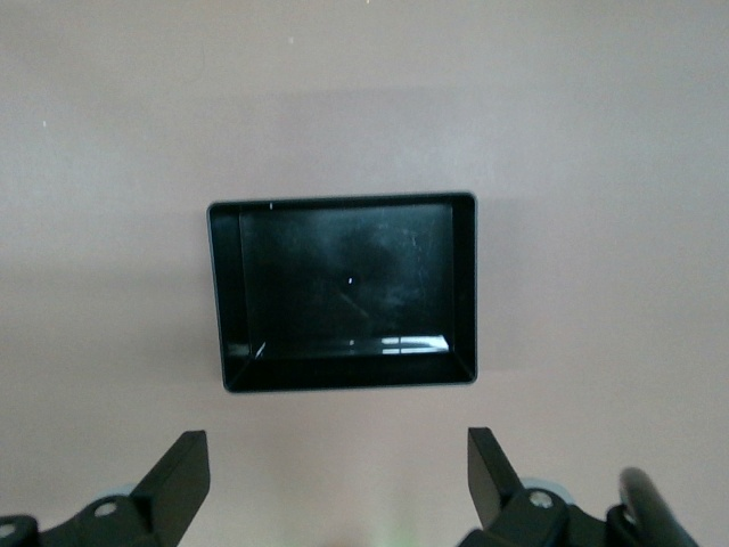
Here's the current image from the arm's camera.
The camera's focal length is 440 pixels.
the box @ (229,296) horizontal side vs hand: left
forward reach from the jaw tips to the box (m): 0.409
